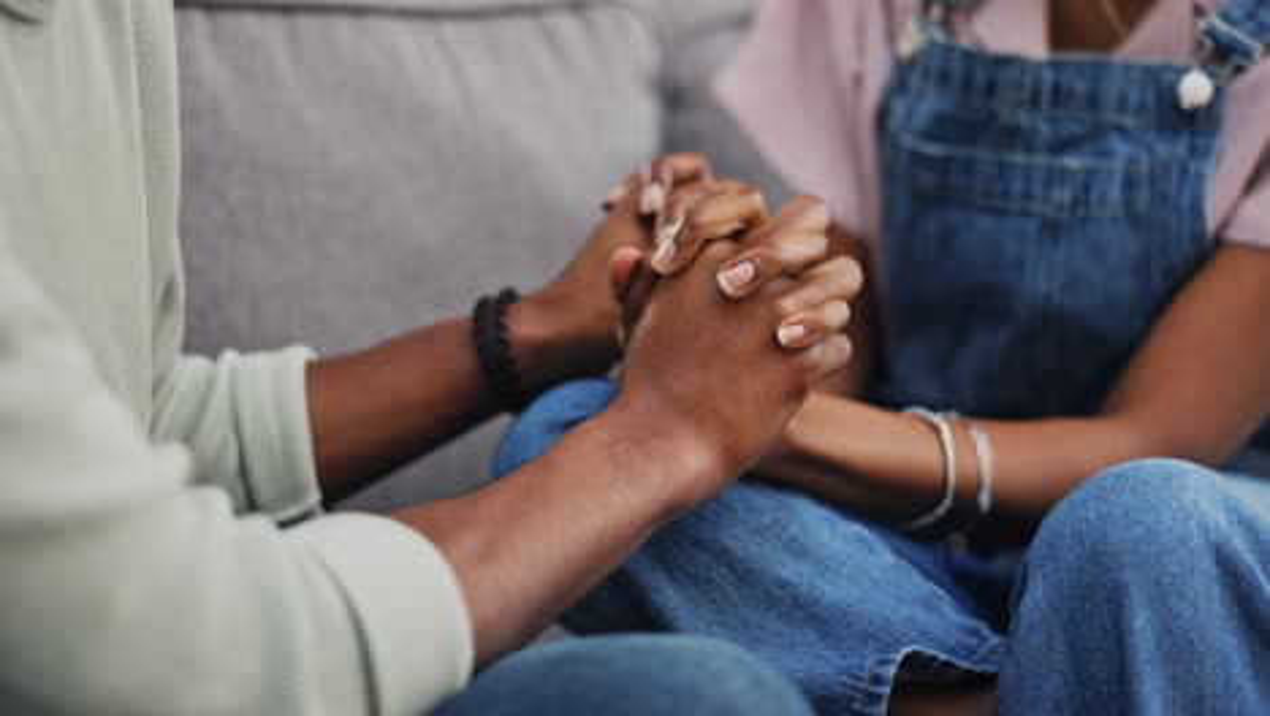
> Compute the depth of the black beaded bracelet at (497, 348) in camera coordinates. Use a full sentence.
The black beaded bracelet at (497, 348) is at a depth of 108.5cm.
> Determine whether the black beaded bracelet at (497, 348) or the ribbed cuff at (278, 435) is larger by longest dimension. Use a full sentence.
Judging true size, the larger of the black beaded bracelet at (497, 348) and the ribbed cuff at (278, 435) is the ribbed cuff.
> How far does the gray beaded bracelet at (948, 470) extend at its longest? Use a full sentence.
From one end to the other, the gray beaded bracelet at (948, 470) is roughly 5.9cm.
